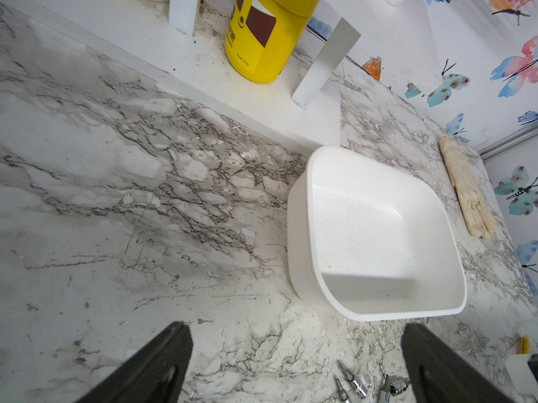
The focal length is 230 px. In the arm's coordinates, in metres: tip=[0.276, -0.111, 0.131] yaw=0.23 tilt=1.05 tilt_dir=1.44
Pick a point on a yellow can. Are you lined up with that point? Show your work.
Yellow can: pixel (266, 27)
Where the gripper would land if lowered straight down: (218, 331)
Offset right in the picture: about -0.017 m (measured parallel to the ground, though from here the point appears right of the landing spot)
Offset up in the picture: about 0.249 m
Picture right, in the arm's axes = (cos(yaw), sin(yaw)) = (cos(0.23), sin(0.23)) = (0.974, 0.228)
Picture up, in the arm's axes = (-sin(yaw), cos(yaw)) = (-0.228, 0.974)
Move = offset right * picture right + offset up * picture up = -0.017 * (0.974, 0.228) + 0.249 * (-0.228, 0.974) = (-0.073, 0.239) m
Goal = tip + move = (0.276, -0.111) + (-0.073, 0.239) = (0.203, 0.128) m
Distance to move = sqrt((-0.073)^2 + 0.239^2) = 0.250 m
Lined up (within 0.02 m)? 0.250 >= 0.02, so no
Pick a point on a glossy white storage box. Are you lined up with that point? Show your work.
Glossy white storage box: pixel (374, 259)
Where the gripper would land if lowered straight down: (218, 331)
Offset right in the picture: about 0.195 m
Offset up in the picture: about 0.082 m
Picture right, in the arm's axes = (cos(yaw), sin(yaw)) = (cos(0.23), sin(0.23)) = (0.974, 0.228)
Picture up, in the arm's axes = (-sin(yaw), cos(yaw)) = (-0.228, 0.974)
Move = offset right * picture right + offset up * picture up = 0.195 * (0.974, 0.228) + 0.082 * (-0.228, 0.974) = (0.171, 0.124) m
Goal = tip + move = (0.276, -0.111) + (0.171, 0.124) = (0.447, 0.013) m
Distance to move = sqrt(0.171^2 + 0.124^2) = 0.211 m
Lined up (within 0.02 m)? 0.211 >= 0.02, so no
